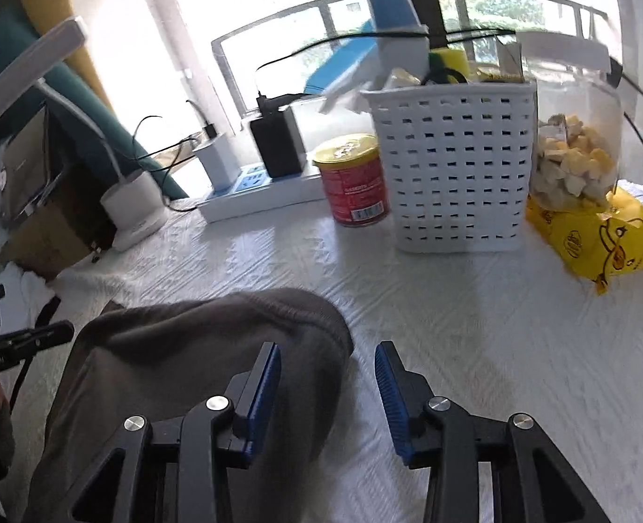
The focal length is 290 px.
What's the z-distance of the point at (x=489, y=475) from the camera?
Roughly 87 mm.
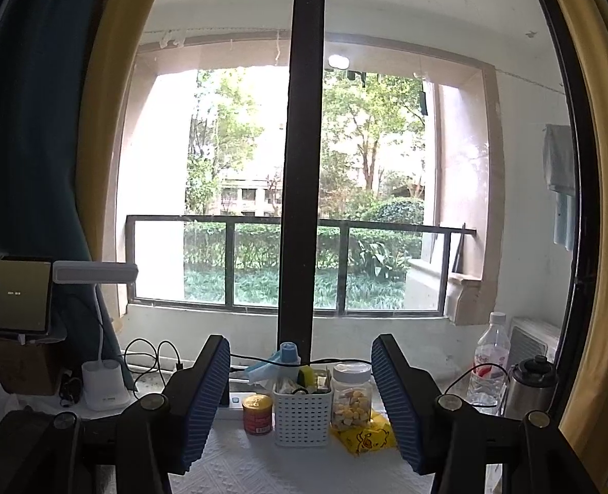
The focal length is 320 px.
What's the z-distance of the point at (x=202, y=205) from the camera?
Roughly 2020 mm.
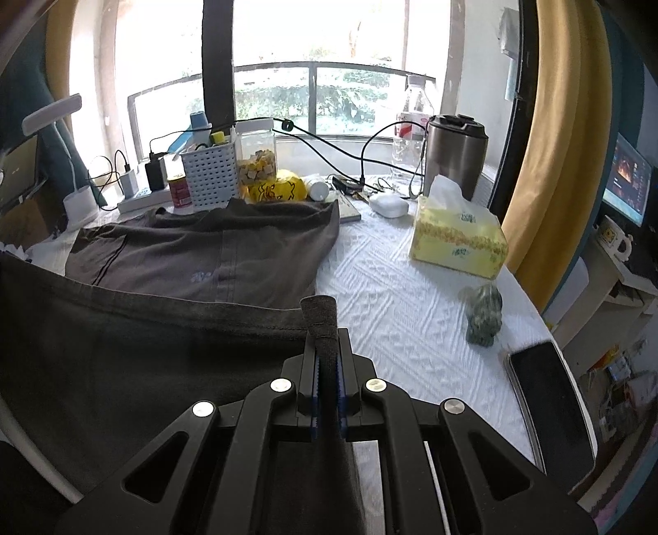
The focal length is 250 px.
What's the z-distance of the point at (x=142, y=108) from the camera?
Roughly 1328 mm.
